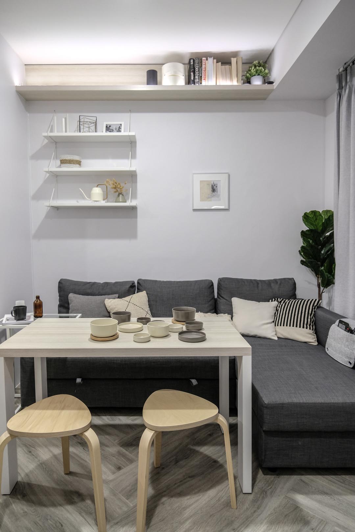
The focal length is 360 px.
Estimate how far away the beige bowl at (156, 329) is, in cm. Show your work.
Opposite edges: (147, 329), (169, 329)
Real span ≈ 10.1 cm
Span in pixels = 169 - 147 = 22 px
Depth = focal length × real span / span in pixels = 360 × 10.1 / 22 = 165.3 cm
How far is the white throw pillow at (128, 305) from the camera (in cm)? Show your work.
Opposite edges: (106, 309), (148, 300)
Real span ≈ 34.3 cm
Span in pixels = √((148 - 106)² + (309 - 300)²) = 43 px
Depth = focal length × real span / span in pixels = 360 × 34.3 / 43 = 287.2 cm
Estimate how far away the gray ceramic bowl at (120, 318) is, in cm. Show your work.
Opposite edges: (111, 316), (131, 316)
Real span ≈ 10.2 cm
Span in pixels = 131 - 111 = 20 px
Depth = focal length × real span / span in pixels = 360 × 10.2 / 20 = 183.6 cm
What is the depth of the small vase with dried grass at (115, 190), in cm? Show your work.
Opposite edges: (115, 179), (115, 202)
Real span ≈ 20.5 cm
Span in pixels = 202 - 179 = 23 px
Depth = focal length × real span / span in pixels = 360 × 20.5 / 23 = 320.9 cm
